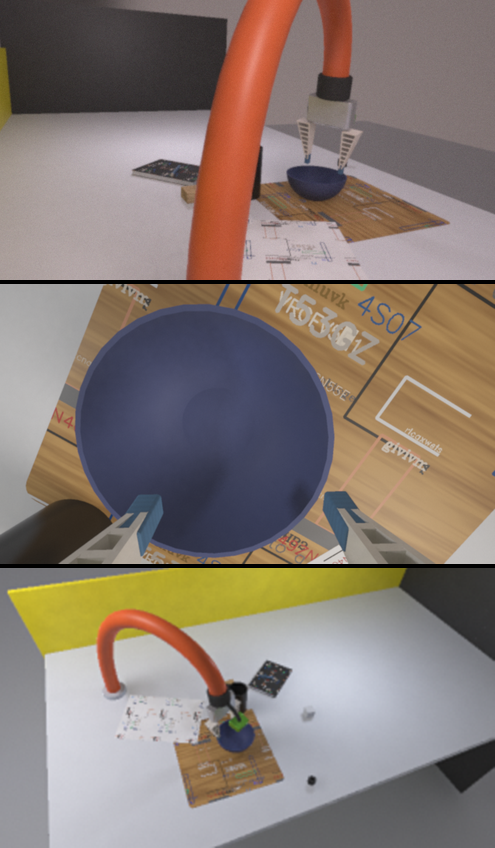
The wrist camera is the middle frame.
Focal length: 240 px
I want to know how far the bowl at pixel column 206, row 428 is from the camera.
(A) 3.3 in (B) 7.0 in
B
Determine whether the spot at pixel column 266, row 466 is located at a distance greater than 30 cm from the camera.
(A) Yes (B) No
B
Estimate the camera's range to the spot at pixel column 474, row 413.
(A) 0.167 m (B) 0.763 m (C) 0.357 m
A
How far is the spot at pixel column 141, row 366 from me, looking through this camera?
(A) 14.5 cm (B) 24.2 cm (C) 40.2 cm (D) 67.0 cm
A
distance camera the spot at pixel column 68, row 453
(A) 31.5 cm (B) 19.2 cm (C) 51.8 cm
B
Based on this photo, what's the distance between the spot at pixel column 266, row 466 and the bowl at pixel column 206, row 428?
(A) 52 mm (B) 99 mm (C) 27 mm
A
